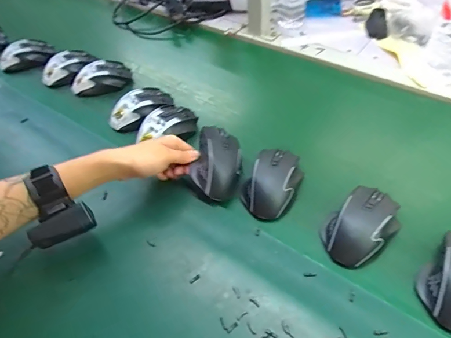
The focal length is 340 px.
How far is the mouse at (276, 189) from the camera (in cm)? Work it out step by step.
Edges: (289, 151), (256, 218)
Actual size ≈ 10.4 cm
Size in pixels = √((289 − 256)² + (218 − 151)²) = 75 px
Distance from the camera = focal length × actual size ÷ size in pixels = 340 × 10.4 ÷ 75 = 47.1 cm
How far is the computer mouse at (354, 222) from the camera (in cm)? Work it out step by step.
Edges: (388, 194), (330, 257)
Actual size ≈ 10.6 cm
Size in pixels = √((388 − 330)² + (257 − 194)²) = 86 px
Distance from the camera = focal length × actual size ÷ size in pixels = 340 × 10.6 ÷ 86 = 41.9 cm
